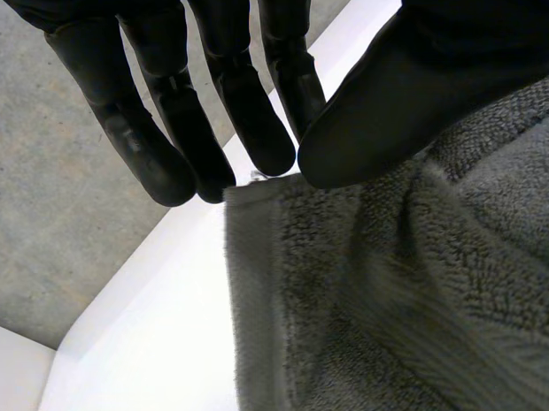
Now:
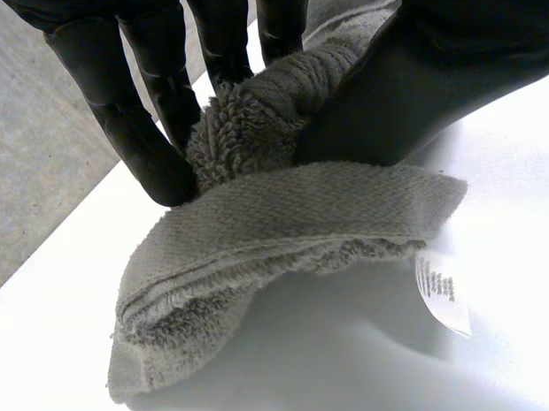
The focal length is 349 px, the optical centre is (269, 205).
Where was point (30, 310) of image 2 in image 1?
[192, 239]
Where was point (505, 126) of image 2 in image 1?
out of view
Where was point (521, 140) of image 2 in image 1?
out of view
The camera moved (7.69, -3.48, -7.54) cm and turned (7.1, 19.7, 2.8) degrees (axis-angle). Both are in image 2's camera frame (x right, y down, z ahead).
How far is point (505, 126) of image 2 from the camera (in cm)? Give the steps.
In image 1: out of view, so can't triangulate
Estimated depth ≈ 32.2 cm
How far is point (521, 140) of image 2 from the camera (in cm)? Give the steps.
In image 1: out of view, so can't triangulate
Estimated depth ≈ 30.6 cm
